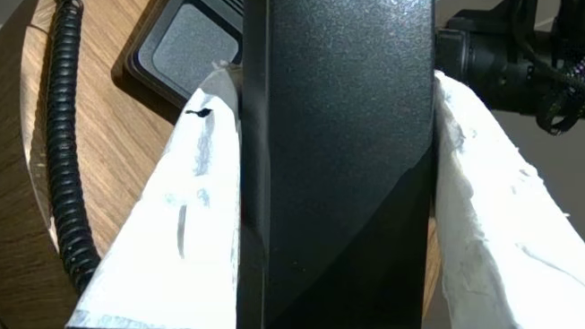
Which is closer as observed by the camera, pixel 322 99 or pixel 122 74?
pixel 322 99

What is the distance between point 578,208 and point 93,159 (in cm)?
90.6

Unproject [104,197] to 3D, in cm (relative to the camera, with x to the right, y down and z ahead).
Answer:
(-11.2, 1.9, 34.9)

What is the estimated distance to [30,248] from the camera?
1.079 feet

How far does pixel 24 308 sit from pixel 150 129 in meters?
0.13

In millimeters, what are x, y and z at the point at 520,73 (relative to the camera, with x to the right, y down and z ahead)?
(149, -59, 377)

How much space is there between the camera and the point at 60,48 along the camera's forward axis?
0.34 m

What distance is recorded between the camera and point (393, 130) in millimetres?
119

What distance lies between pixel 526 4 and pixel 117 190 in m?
0.29

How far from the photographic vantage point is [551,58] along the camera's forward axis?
37.4 cm

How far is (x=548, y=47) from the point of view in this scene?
1.239 feet

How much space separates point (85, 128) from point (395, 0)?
0.904ft

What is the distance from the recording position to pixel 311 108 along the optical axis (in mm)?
117

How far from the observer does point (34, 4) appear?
0.34m

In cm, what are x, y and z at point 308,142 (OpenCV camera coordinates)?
(0.3, -0.5, 11.7)

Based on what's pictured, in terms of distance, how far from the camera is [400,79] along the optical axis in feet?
0.39

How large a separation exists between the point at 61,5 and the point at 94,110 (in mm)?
67

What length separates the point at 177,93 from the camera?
0.38 metres

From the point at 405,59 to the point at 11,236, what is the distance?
29.2cm

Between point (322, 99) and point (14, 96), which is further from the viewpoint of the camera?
point (14, 96)
